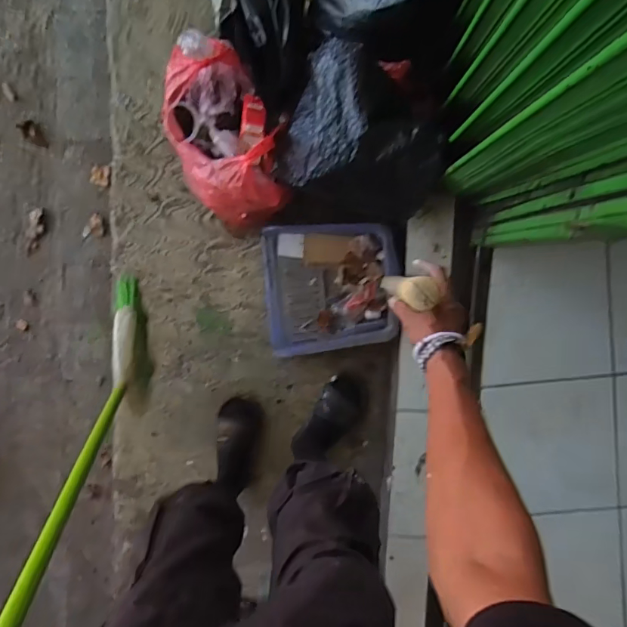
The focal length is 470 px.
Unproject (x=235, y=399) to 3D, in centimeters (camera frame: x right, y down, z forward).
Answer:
(-18.8, 20.6, 113.9)

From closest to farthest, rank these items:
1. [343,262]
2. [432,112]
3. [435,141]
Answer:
1. [435,141]
2. [432,112]
3. [343,262]

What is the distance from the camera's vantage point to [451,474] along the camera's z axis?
0.39 metres

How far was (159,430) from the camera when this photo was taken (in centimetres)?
117.9

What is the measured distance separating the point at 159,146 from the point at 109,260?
0.30 meters

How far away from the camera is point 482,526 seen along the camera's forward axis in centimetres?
34.4

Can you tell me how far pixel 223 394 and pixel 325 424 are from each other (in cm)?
26.3

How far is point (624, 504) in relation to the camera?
1049 millimetres

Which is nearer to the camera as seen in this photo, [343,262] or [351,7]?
[351,7]

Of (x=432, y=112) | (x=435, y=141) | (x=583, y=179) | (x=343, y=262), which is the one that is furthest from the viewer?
(x=343, y=262)

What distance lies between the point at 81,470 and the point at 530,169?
74.6cm

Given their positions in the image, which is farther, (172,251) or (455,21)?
(172,251)

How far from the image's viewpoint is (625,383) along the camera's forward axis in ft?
3.34

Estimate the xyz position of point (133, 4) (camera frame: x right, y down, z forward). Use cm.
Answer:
(-41.2, -70.6, 108.3)

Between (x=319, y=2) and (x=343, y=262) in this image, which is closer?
(x=319, y=2)

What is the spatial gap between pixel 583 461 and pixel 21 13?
5.560ft

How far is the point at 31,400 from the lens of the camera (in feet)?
4.05

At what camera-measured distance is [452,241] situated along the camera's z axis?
1.02 m

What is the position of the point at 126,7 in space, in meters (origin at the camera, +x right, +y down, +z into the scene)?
(-0.428, -0.701, 1.083)

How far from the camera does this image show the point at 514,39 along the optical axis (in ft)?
1.88

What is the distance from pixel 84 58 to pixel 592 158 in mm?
1147

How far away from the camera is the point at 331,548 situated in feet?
1.99

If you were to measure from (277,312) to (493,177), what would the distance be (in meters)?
0.57
